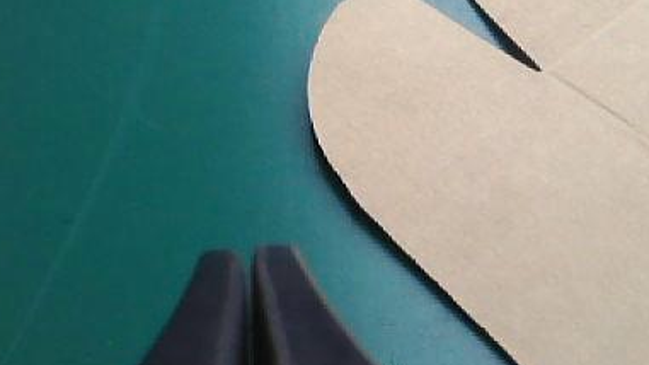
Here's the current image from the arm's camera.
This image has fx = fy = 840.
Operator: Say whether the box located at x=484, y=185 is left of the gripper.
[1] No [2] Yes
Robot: [1] No
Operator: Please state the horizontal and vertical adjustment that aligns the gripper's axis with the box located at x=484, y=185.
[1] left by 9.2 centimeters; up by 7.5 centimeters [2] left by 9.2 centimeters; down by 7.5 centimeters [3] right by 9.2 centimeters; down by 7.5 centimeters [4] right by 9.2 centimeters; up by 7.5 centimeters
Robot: [3] right by 9.2 centimeters; down by 7.5 centimeters
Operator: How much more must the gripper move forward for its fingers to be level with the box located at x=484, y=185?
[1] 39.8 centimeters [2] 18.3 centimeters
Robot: [2] 18.3 centimeters
